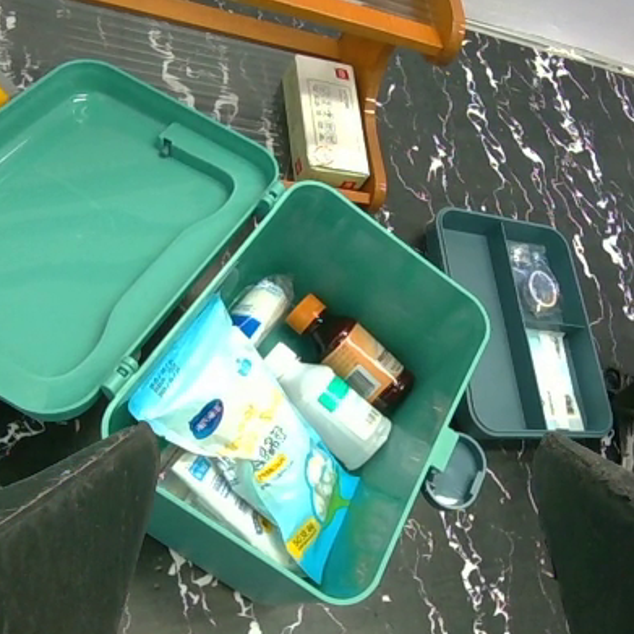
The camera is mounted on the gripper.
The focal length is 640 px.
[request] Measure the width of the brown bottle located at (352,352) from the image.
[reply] 3.7 cm.
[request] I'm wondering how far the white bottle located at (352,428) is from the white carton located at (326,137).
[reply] 25.2 cm.
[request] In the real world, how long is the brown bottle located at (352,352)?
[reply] 10.1 cm.
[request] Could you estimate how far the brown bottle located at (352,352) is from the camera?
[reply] 45.4 cm.
